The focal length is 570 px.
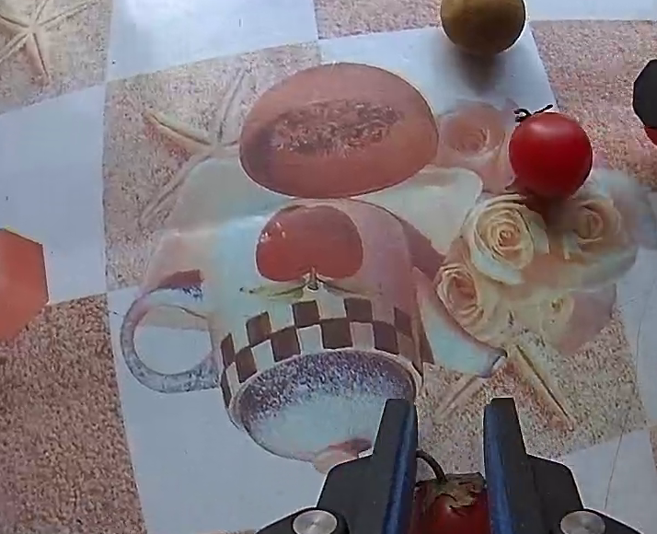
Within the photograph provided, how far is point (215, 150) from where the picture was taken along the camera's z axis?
150 mm

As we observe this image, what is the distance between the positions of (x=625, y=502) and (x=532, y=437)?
0.104ft

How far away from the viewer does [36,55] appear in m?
0.162

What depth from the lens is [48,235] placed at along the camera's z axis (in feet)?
0.481

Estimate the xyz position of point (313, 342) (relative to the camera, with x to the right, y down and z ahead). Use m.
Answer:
(-0.004, 0.018, 0.136)

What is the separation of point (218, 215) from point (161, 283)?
0.023 meters

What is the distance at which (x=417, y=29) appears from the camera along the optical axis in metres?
0.159

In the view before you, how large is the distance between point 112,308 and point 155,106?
0.058 m

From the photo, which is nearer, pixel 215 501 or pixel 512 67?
pixel 215 501

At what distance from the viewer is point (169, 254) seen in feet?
0.470

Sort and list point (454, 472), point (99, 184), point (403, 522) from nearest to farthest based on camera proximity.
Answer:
point (403, 522), point (454, 472), point (99, 184)

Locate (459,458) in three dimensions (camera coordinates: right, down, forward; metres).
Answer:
(0.030, 0.046, 0.128)

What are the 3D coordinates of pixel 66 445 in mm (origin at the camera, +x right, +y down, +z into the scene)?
(-70, 45, 133)

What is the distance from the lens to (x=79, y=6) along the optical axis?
0.167m

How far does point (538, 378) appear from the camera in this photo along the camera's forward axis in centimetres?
13.2

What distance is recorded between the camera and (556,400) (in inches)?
5.12

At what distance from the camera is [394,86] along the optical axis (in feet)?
0.504

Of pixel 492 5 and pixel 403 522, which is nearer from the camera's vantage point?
pixel 403 522

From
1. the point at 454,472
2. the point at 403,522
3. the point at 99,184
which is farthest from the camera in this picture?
the point at 99,184

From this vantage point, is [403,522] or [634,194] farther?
[634,194]

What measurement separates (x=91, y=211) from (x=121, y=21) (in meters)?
0.065

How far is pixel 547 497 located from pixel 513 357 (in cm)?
5.5

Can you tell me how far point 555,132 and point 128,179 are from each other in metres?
0.113
